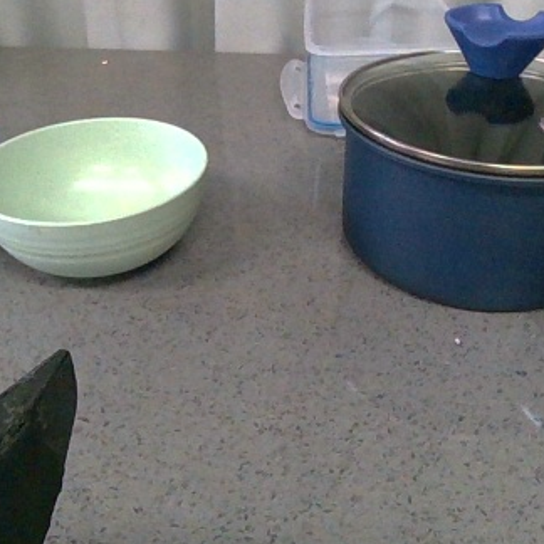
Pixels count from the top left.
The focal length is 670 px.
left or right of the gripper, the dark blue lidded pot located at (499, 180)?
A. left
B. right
B
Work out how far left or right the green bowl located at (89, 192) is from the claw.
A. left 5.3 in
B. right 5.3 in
A
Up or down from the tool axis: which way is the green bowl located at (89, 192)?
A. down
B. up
A
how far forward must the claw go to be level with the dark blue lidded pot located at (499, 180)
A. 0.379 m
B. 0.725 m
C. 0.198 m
C
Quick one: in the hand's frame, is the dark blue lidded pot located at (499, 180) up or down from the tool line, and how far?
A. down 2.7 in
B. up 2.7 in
A
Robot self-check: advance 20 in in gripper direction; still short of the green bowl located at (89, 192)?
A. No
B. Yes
A
